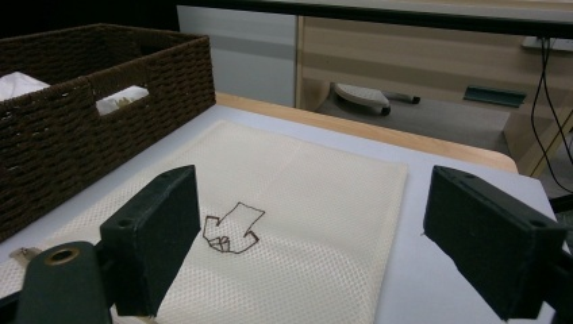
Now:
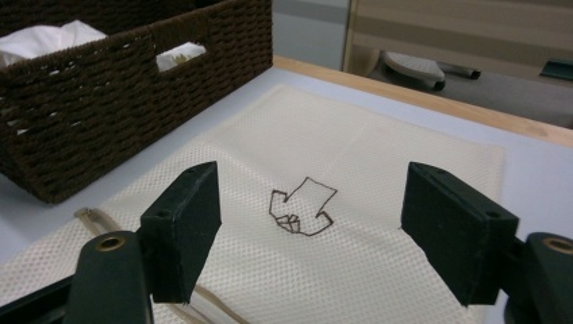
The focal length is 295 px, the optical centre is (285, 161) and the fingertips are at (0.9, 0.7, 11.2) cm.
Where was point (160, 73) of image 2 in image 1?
[100, 117]
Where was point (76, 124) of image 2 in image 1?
[13, 169]
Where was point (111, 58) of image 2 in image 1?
[49, 106]
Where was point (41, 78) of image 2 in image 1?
out of view
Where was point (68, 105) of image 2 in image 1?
[4, 152]
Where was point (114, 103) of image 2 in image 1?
[53, 146]
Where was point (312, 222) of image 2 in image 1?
[241, 241]
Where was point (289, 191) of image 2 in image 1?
[222, 215]
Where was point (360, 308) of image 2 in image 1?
[277, 311]
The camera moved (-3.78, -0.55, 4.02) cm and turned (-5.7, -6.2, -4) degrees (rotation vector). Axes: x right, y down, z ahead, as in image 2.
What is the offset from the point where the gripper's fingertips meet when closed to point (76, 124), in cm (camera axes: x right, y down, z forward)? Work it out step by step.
In image 1: (13, 169)
Lens distortion: small
Corrected for the turn = (13, 169) rotated by (5.7, 6.2, 4) degrees = (67, 124)
Parallax in x = 67 − 76 = -9 px, too small to triangulate
Depth ≈ 25.5 cm
Right of the camera ≈ -18.3 cm
Down from the camera ≈ -3.2 cm
From the fingertips = (right, down, depth) − fingertips = (-18.3, -3.2, 25.5) − (0.9, 0.7, 11.2) = (-19.2, -3.9, 14.3) cm
If I closed now, would that point be between the fingertips? no
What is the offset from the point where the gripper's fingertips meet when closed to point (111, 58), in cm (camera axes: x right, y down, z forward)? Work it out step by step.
In image 1: (49, 106)
Lens distortion: small
Corrected for the turn = (49, 106) rotated by (5.7, 6.2, 4) degrees = (97, 66)
Parallax in x = 97 − 111 = -14 px
Pixels from centre = 97 − 285 = -188 px
Depth = (focal length × move right − pixels from centre × move ahead) / parallax = (295 × (-3.78) − (-188) × 4.02) / (-14) = (-1115.1 − (-755.76)) / (-14) = -359.34 / (-14) = 25.7 cm
Right of the camera ≈ -15.3 cm
Down from the camera ≈ -9.1 cm
From the fingertips = (right, down, depth) − fingertips = (-15.3, -9.1, 25.7) − (0.9, 0.7, 11.2) = (-16.2, -9.8, 14.5) cm
If I closed now, would that point be between the fingertips? no
